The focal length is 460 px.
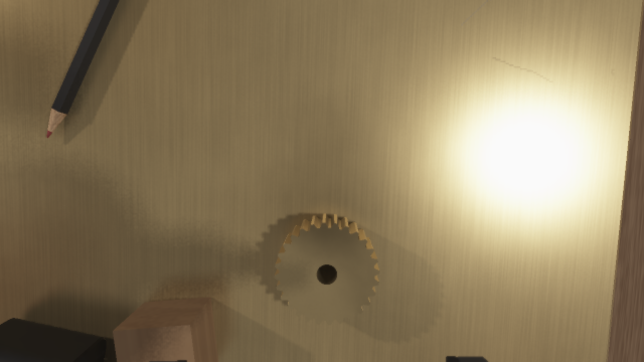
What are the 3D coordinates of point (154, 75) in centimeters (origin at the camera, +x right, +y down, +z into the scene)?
(-6.9, -4.3, 19.1)

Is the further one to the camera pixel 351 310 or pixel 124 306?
pixel 124 306

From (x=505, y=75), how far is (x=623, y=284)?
1.212 metres

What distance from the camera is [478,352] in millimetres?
199

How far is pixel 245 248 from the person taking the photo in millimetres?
197

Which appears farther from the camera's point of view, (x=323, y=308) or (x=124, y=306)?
(x=124, y=306)

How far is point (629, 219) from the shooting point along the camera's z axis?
1133mm

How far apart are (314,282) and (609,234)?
0.124 m

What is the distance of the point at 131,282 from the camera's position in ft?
0.657

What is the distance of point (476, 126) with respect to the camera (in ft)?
0.622

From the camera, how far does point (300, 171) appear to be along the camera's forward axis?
193mm

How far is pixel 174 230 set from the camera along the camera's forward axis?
0.647ft

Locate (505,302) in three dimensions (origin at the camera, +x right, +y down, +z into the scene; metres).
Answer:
(0.078, 0.051, 0.197)

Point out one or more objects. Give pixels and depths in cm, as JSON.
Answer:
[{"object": "gear", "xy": [326, 285], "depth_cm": 17.8}]

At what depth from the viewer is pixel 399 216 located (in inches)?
7.64

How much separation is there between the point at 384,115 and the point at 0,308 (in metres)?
0.186

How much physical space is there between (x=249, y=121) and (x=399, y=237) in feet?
0.261
